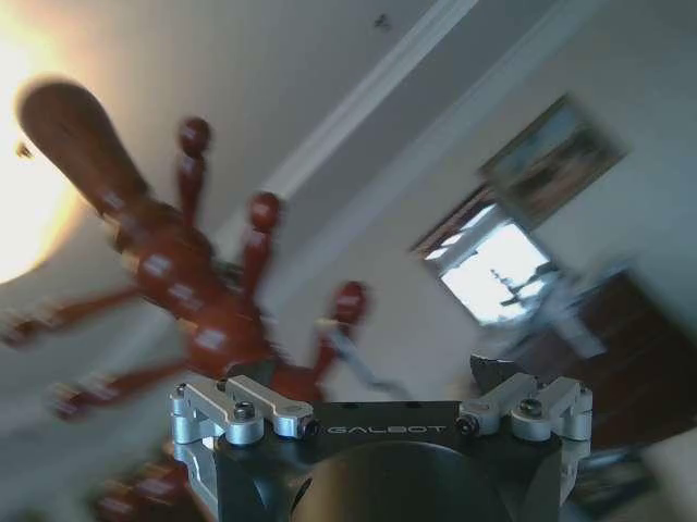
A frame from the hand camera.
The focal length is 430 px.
Judging from the image, how far is the spot at x=594, y=16 from the spot at x=358, y=153?
Options: 1.97 m | 0.55 m | 3.72 m | 1.04 m
-> 1.97 m
From where this photo was taken, how far away is the spot at x=358, y=153?
Options: 9.79 m | 2.96 m | 17.81 m | 5.39 m
-> 2.96 m
Judging by depth only, is the spot at x=34, y=364 nearer to the viewer than the spot at x=361, y=202?
Options: Yes | No
-> Yes
The spot at x=594, y=16: more than 4 m from the lens or not?
Options: Yes | No
-> No
Can you measure the spot at x=361, y=202 to the spot at x=453, y=117?
Options: 2.03 m | 1.42 m | 0.70 m | 0.99 m
-> 0.99 m
the depth at the spot at x=543, y=266?
Options: 6.43 m | 3.12 m
-> 3.12 m
